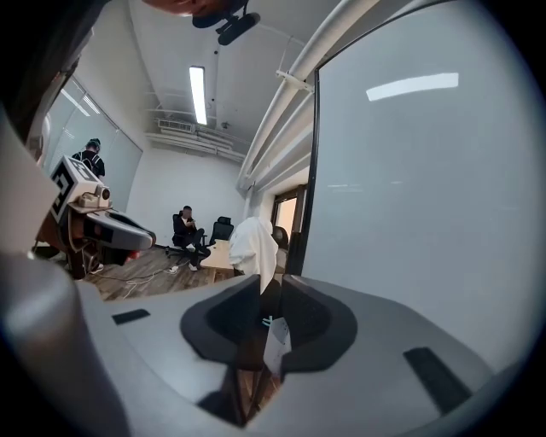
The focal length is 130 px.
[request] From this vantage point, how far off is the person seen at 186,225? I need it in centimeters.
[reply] 240.6 cm
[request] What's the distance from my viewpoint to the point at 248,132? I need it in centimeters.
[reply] 275.5 cm
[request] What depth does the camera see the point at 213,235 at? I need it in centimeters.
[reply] 270.5 cm
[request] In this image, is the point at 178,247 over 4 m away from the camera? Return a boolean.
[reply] False
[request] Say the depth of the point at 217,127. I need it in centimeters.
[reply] 263.5 cm
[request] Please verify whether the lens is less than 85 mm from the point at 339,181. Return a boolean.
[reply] False
